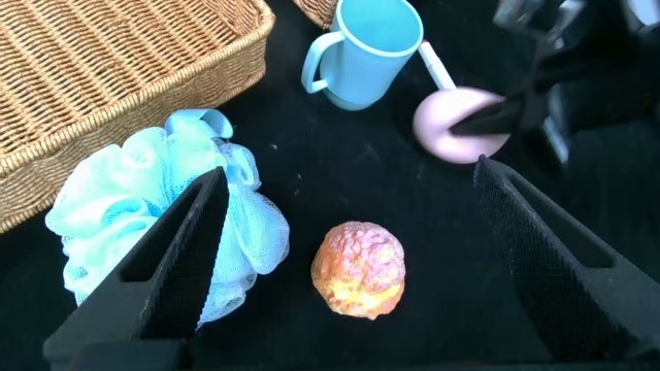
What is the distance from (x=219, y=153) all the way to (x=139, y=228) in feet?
0.202

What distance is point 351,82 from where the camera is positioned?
0.309m

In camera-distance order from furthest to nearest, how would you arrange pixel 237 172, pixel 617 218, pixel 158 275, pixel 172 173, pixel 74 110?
pixel 617 218, pixel 74 110, pixel 237 172, pixel 172 173, pixel 158 275

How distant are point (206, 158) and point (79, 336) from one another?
0.146 m

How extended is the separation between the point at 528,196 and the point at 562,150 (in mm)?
180

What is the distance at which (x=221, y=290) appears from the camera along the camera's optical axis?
0.195 m

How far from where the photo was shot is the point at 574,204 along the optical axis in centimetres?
38.4

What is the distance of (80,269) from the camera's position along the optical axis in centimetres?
19.6

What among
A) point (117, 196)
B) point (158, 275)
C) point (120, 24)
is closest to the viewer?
point (158, 275)

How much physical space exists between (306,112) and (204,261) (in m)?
0.259

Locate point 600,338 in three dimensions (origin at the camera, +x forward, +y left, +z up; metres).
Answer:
(0.068, -0.057, -0.032)

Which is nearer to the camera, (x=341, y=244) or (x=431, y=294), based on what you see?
(x=341, y=244)

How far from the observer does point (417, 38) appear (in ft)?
0.939

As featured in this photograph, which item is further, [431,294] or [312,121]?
[312,121]

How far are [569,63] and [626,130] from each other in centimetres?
33.4

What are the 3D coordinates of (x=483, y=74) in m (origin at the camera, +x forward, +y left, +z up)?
(0.429, -0.207, 0.142)

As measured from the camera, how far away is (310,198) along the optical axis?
30.7 cm

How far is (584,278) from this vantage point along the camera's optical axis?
7.3 centimetres

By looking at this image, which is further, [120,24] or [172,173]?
[120,24]

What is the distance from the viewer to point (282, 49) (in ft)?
1.189

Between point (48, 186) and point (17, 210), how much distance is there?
1.04 inches

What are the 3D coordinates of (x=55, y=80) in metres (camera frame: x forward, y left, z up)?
(0.282, 0.229, 0.089)

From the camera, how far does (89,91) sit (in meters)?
0.286
